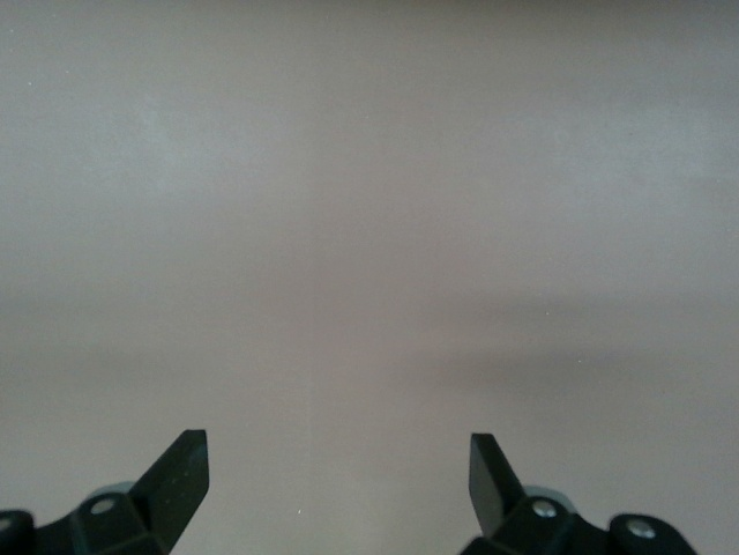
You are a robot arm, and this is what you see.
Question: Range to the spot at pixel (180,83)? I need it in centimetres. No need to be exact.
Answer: 52 centimetres

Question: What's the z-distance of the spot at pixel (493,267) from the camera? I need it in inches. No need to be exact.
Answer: 22 inches

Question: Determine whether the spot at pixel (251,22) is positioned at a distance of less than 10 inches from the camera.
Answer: no

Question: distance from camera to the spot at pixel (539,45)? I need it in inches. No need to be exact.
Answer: 20 inches

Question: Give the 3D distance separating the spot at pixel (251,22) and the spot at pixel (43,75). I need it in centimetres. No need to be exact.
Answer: 25 centimetres

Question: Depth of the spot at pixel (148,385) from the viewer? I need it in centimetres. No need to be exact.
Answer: 57 centimetres

